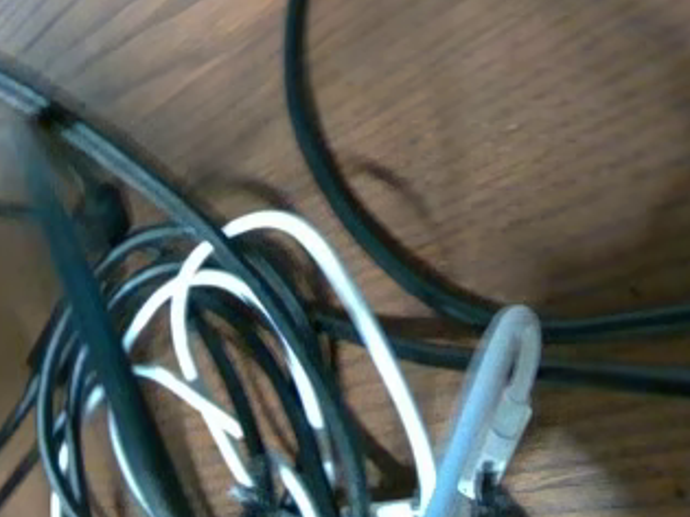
### Does the gap between the lens and the spot at pixel (191, 476) exceed 25 cm? Reply YES or NO.
NO.

### Which is nearer to the camera, would you say: the spot at pixel (272, 169) or the spot at pixel (568, 305)? Tell me briefly.
Should be the spot at pixel (568, 305).

### Check whether the spot at pixel (393, 334) lies at a greater depth than the spot at pixel (42, 66). Reply YES or NO.
NO.

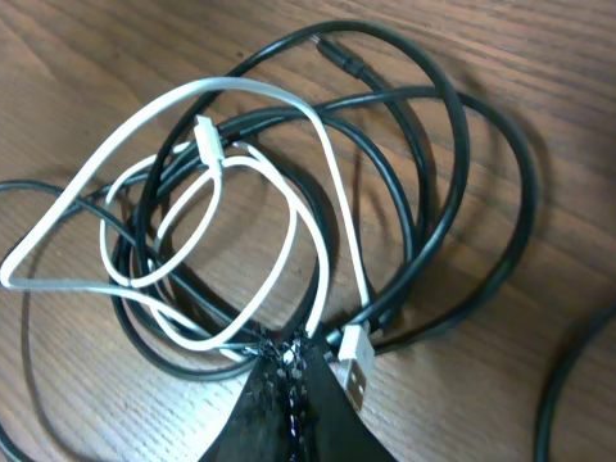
### Does the gap between the lens and the spot at pixel (67, 78) exceed 30 cm? Reply YES or NO.
NO.

### Which is nearer to the camera, would you say: the spot at pixel (82, 121) or the spot at pixel (402, 45)? Tell me briefly.
Should be the spot at pixel (402, 45).

### Check whether the spot at pixel (548, 336) lies at a greater depth than the spot at pixel (131, 393). Reply YES or NO.
NO.

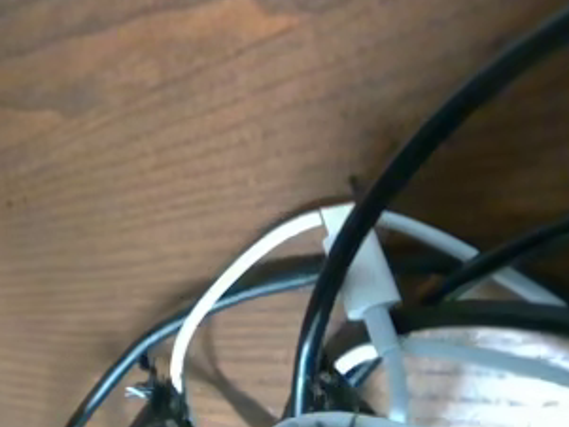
### Does the gap between the lens and the spot at pixel (301, 186) exceed 6.6 cm? Reply YES or NO.
YES.

### Which is nearer to the camera, would you say: the spot at pixel (129, 93) or the spot at pixel (305, 155)? Tell me briefly.
Should be the spot at pixel (305, 155).

### Check whether the spot at pixel (524, 256) lies at a greater depth than the spot at pixel (203, 223). Reply YES or NO.
NO.

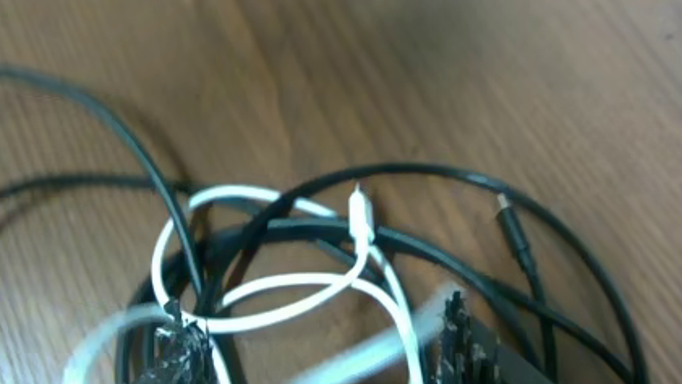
### Does the gap between the lens and the spot at pixel (498, 294) exceed 40 cm? Reply YES or NO.
NO.

### Which is nearer to the camera, would you say: the spot at pixel (496, 238) or the spot at pixel (201, 255)? Tell me briefly.
Should be the spot at pixel (201, 255).

### Check whether the spot at pixel (294, 321) lies at a greater depth than the spot at pixel (232, 59). Reply YES or NO.
NO.

